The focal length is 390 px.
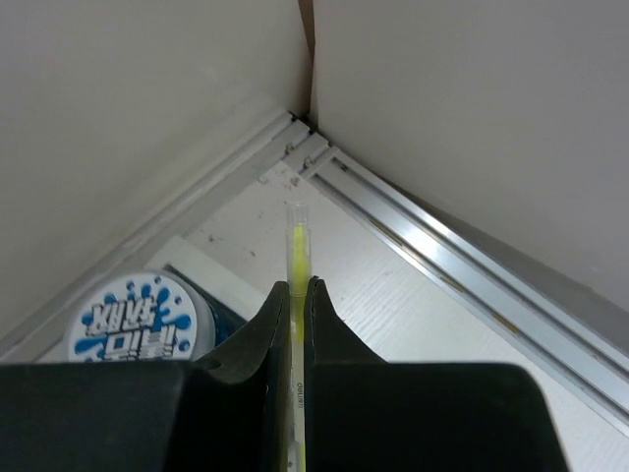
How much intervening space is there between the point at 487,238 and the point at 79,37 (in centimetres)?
36.5

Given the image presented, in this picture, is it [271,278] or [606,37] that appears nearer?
[606,37]

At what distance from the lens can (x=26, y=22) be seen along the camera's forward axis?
0.212 metres

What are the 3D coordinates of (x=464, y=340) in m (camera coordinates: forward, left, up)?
(0.325, -0.124, -0.086)

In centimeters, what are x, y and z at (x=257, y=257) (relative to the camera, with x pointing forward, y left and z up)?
(36.7, 5.5, -1.7)

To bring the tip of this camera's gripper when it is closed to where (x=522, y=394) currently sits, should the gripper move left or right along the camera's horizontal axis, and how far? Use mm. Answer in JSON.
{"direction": "right", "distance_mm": 22}

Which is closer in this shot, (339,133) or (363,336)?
(363,336)

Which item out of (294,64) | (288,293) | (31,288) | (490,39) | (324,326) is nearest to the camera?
(324,326)

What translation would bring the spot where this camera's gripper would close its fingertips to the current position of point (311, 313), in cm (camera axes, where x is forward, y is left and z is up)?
(-4.2, -0.4, -0.1)

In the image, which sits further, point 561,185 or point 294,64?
point 294,64

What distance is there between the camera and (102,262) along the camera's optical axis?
38.9 centimetres

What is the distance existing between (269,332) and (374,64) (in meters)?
0.312

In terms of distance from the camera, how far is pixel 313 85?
0.432 metres

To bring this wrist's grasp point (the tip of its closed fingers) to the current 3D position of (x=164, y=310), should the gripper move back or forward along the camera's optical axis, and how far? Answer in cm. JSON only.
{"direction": "forward", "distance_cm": 2.0}

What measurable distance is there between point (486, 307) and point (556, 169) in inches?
5.09

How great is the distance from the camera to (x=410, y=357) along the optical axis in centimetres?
31.9

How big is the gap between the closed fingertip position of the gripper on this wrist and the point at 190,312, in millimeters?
55

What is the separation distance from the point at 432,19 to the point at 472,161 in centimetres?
12.0

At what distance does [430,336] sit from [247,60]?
0.972 ft

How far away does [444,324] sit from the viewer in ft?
1.089

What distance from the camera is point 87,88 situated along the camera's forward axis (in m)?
0.262

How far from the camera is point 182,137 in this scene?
0.364 meters

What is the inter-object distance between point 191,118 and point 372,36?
176 millimetres

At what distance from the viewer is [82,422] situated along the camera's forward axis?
3.1 centimetres

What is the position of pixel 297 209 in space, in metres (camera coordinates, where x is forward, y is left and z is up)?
(0.387, 0.019, 0.029)

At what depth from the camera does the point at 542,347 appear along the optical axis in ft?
1.061

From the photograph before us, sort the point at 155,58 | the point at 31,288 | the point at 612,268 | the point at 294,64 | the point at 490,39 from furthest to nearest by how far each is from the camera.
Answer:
the point at 294,64
the point at 31,288
the point at 612,268
the point at 155,58
the point at 490,39
